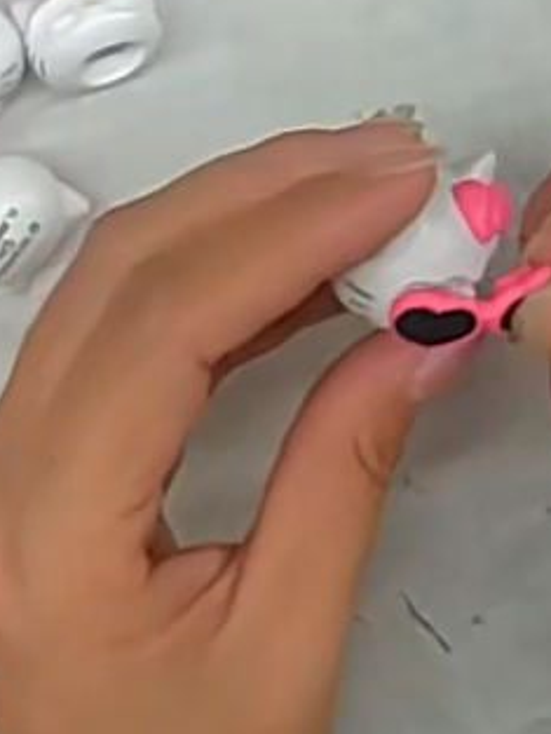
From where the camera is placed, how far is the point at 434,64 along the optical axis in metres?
0.265

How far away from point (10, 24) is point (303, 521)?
113mm

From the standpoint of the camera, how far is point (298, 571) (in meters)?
0.193

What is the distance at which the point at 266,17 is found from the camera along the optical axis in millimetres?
264

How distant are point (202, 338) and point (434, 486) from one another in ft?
0.357

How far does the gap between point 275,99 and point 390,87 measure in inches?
0.88

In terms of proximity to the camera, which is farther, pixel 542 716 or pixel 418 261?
pixel 542 716

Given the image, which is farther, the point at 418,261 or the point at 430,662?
the point at 430,662

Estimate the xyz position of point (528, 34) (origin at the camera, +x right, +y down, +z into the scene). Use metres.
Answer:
(0.049, -0.064, 0.266)

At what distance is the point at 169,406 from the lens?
168 millimetres

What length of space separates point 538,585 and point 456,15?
0.109 metres

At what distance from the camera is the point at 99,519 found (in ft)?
0.559

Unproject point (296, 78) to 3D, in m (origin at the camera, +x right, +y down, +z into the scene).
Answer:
(0.004, -0.056, 0.265)

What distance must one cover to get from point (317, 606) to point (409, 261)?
4.9cm

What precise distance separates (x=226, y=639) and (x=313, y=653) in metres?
0.013

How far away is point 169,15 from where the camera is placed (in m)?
0.263

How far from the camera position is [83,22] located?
243 millimetres

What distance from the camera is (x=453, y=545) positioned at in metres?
0.267

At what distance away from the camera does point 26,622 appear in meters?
0.174

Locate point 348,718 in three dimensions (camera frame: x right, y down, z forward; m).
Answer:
(0.013, 0.064, 0.265)
